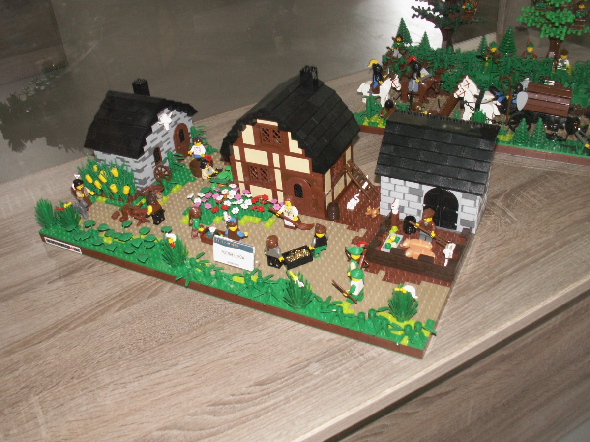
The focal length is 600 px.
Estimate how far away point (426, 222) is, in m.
0.675
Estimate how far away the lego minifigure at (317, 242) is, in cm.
67.2
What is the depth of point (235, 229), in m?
0.689
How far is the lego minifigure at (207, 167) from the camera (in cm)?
83.6
